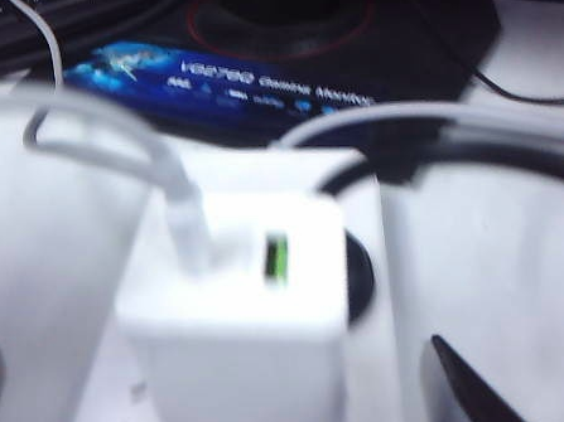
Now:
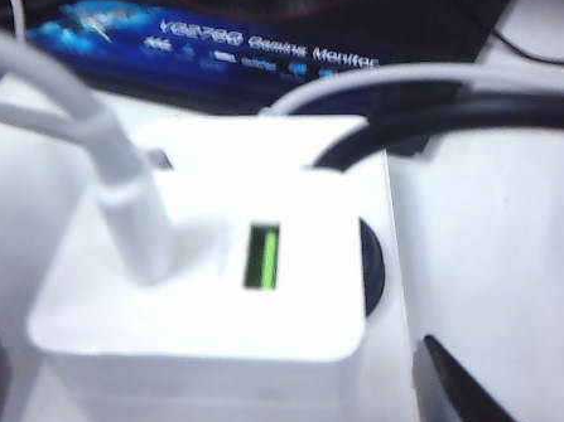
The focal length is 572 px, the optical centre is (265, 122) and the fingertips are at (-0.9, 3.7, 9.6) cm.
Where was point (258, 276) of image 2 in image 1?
[271, 271]
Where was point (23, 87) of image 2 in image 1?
[64, 124]
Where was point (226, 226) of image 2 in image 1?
[248, 235]
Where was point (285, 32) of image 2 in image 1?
[290, 72]
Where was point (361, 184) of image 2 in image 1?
[354, 207]
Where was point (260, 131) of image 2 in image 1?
[270, 161]
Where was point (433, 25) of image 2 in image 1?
[422, 67]
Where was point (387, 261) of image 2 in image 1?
[377, 273]
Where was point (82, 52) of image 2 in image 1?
[112, 90]
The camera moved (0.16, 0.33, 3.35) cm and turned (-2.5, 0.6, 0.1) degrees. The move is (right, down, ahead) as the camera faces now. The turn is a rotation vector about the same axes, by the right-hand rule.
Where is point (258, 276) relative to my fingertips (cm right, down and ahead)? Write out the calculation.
Match in image 1: (271, 271)
Lens distortion: small
With the camera's turn undone = (271, 271) rotated by (2.5, -0.6, -0.1) degrees = (265, 245)
Disparity in y = 245 - 276 = -31 px
Pixels from centre = 245 - 122 = 123 px
Depth = (focal length × move down - pixels from centre × move ahead) / disparity = (572 × 0.33 - 123 × 3.35) / (-31) = (188.76 - 412.05) / (-31) = -223.29 / (-31) = 7.2 cm
Right of the camera = (x - centre x) × depth / focal length = (258 - 265) × 7.2 / 572 = -0.1 cm
Down from the camera = (y - centre y) × depth / focal length = (276 - 122) × 7.2 / 572 = 1.9 cm
From the fingertips = (right, down, depth) - fingertips = (-0.1, 1.9, 7.2) - (-0.9, 3.7, 9.6) = (0.8, -1.8, -2.4) cm
Between the fingers? no
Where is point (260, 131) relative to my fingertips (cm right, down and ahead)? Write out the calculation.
Match in image 1: (270, 161)
Lens distortion: small
With the camera's turn undone = (270, 161) rotated by (2.5, -0.6, -0.1) degrees = (264, 136)
Disparity in y = 136 - 131 = 5 px, too small to triangulate
Estimated depth ≈ 20.0 cm
Right of the camera = (x - centre x) × depth / focal length = (260 - 265) × 20.0 / 572 = -0.2 cm
Down from the camera = (y - centre y) × depth / focal length = (131 - 122) × 20.0 / 572 = 0.3 cm
From the fingertips = (right, down, depth) - fingertips = (-0.2, 0.3, 20.0) - (-0.9, 3.7, 9.6) = (0.7, -3.4, 10.4) cm
Between the fingers? no
